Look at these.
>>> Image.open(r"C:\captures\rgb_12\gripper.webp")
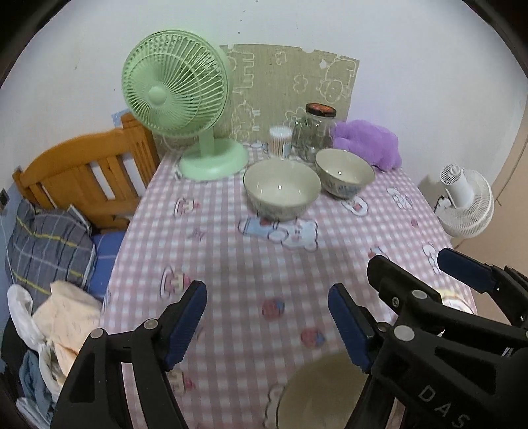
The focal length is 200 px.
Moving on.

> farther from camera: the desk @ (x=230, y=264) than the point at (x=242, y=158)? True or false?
false
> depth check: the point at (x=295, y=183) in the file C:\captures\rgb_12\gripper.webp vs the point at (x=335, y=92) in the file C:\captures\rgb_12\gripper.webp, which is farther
the point at (x=335, y=92) in the file C:\captures\rgb_12\gripper.webp
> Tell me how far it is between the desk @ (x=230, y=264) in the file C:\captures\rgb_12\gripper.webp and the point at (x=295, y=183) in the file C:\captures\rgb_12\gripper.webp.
7.2 inches
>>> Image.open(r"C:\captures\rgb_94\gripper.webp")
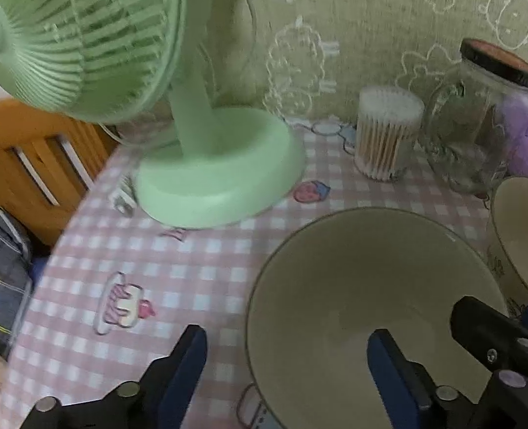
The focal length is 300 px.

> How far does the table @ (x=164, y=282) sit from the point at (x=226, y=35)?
10.1 inches
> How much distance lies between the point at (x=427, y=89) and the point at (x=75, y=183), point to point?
22.7 inches
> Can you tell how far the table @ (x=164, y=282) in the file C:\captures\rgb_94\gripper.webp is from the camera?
8.4 inches
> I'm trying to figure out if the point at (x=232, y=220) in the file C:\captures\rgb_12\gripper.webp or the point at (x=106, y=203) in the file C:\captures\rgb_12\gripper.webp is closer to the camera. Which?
the point at (x=232, y=220) in the file C:\captures\rgb_12\gripper.webp
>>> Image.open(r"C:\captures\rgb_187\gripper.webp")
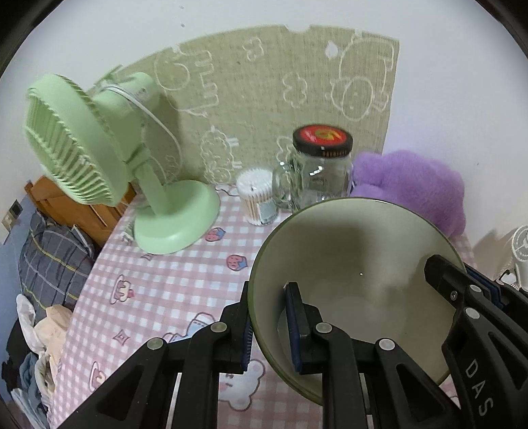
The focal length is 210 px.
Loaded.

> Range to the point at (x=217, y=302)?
9.5 inches
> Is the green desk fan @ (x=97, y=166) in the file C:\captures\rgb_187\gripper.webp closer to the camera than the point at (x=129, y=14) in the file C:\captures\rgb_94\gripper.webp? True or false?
false
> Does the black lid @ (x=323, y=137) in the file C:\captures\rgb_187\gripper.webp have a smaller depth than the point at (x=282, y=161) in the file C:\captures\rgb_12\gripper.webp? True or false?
true
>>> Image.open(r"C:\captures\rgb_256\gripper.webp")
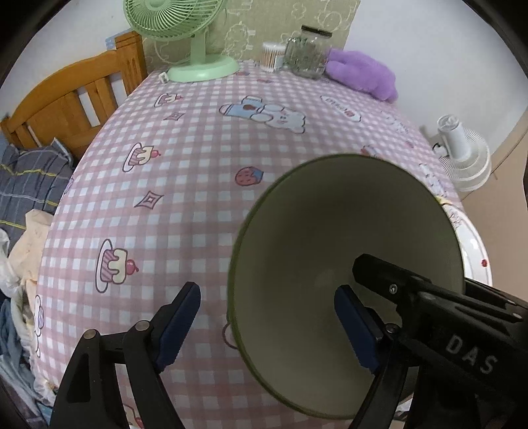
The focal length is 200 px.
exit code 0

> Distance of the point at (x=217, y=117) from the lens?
10.2 inches
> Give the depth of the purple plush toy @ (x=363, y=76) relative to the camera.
14.0 inches
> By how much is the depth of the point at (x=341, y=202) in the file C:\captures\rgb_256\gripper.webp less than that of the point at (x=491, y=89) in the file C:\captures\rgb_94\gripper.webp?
2.5 inches
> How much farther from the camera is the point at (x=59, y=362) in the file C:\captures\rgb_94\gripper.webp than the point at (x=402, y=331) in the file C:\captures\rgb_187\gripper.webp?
2.7 inches
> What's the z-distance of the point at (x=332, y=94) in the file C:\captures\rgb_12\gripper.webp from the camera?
16.6 inches
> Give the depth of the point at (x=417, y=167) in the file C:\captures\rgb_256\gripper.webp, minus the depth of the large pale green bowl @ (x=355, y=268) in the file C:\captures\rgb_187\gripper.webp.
5.7 inches
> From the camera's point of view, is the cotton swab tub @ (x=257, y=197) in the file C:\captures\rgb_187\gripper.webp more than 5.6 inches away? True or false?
true
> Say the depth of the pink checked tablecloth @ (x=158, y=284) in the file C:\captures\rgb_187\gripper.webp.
10.4 inches
